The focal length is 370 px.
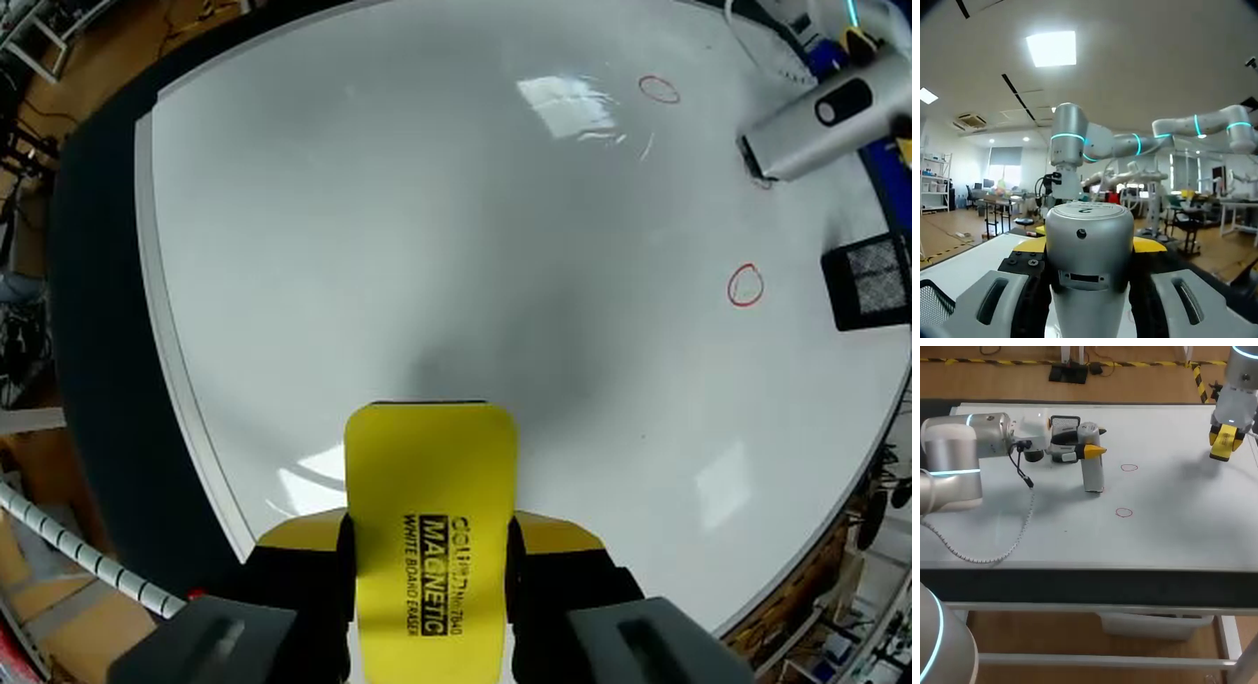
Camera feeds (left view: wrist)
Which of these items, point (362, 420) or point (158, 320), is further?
point (158, 320)

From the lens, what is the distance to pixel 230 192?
177 mm

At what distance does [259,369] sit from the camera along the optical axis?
171 millimetres

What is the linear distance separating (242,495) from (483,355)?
148mm

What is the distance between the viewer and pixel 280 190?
180mm

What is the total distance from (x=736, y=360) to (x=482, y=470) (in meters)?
0.202

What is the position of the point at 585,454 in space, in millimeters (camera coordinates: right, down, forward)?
(68, 58, 180)

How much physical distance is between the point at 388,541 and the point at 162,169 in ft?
0.864

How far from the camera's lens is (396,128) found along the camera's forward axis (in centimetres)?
18.8

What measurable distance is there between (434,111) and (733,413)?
10.38 inches

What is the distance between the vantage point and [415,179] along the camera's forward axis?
0.609 feet

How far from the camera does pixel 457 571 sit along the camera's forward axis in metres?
0.090

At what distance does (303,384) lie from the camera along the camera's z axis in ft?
0.565

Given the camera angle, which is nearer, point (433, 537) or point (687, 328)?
point (433, 537)

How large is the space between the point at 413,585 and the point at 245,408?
131 millimetres

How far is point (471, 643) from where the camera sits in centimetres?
8.6

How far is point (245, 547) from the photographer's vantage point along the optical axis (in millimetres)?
161

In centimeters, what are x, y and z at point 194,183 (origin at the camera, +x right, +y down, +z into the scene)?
(-16.1, -10.2, 17.6)

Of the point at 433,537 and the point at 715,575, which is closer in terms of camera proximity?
the point at 433,537

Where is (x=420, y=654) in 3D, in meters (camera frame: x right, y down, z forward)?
(-0.009, 0.095, 0.084)

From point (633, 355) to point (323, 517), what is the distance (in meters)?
0.169
